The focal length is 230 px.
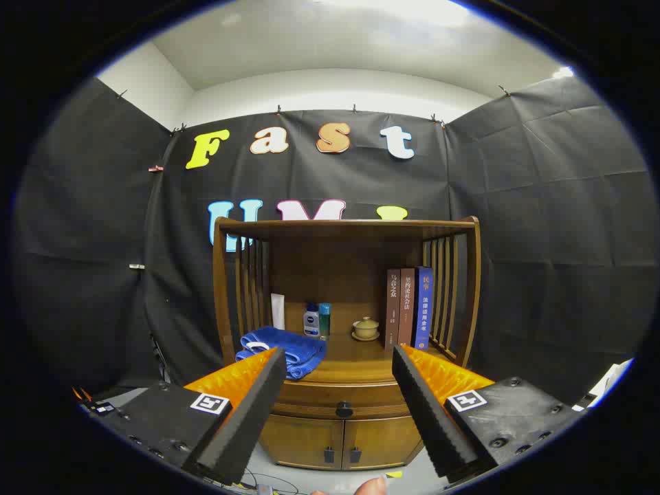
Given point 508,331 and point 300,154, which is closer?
point 508,331

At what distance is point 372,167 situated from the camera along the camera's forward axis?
1183 millimetres

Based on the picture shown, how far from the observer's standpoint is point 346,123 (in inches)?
48.28

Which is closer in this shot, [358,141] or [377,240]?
[377,240]

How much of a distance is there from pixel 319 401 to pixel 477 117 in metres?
1.745

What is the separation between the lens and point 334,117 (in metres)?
1.232

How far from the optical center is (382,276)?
0.748 metres

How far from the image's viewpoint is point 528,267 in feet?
2.220

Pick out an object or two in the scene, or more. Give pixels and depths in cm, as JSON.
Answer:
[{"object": "folded blue towel", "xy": [304, 350], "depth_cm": 47.9}, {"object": "wooden cabinet", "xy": [345, 289], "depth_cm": 75.4}, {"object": "white tube", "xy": [278, 311], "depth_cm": 68.8}, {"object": "countertop", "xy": [355, 355], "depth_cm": 55.0}, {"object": "dark round knob", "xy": [344, 410], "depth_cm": 36.5}, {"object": "lidded yellow cup", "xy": [366, 328], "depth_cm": 64.6}]

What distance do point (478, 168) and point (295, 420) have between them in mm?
1484

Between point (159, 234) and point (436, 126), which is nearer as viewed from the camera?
point (159, 234)

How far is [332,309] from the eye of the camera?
0.750 metres

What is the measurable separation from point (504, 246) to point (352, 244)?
73.3 centimetres

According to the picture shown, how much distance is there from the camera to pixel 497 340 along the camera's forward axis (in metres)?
0.759

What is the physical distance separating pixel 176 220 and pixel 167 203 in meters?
0.167

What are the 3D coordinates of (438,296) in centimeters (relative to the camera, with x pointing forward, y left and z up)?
(58.4, -31.5, -16.1)

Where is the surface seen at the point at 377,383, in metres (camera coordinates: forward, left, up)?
(0.393, -0.100, -0.334)

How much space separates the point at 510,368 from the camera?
24.79 inches
